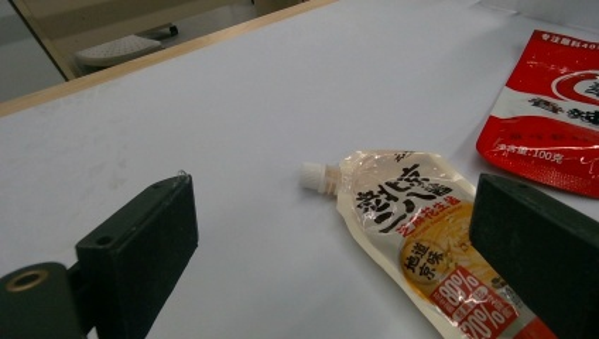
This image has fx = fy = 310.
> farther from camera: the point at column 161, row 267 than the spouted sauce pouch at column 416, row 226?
no
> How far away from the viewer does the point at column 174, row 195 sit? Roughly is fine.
3 inches
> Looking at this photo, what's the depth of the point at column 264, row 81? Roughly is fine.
13 inches
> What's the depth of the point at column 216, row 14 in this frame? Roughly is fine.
83 inches
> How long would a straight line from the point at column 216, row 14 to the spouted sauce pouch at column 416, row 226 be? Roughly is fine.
91 inches
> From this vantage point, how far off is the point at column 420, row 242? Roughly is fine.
7 inches
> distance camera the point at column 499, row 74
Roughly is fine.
12 inches
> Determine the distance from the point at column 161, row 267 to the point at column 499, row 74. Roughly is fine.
14 inches
